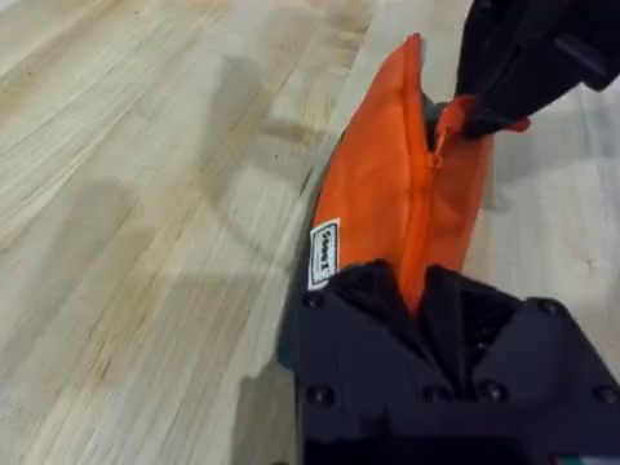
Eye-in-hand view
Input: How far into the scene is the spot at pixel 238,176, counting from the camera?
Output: The camera sees the spot at pixel 238,176 at a depth of 0.319 m.
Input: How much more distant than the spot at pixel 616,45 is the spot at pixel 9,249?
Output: How much farther the spot at pixel 9,249 is than the spot at pixel 616,45 from the camera: 0.080 m.
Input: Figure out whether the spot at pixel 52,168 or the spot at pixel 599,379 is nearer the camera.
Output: Between the spot at pixel 599,379 and the spot at pixel 52,168, the one that comes first in depth is the spot at pixel 599,379.
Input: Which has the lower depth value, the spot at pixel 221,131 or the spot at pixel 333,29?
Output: Comparing the spot at pixel 221,131 with the spot at pixel 333,29, the nearer to the camera is the spot at pixel 221,131.
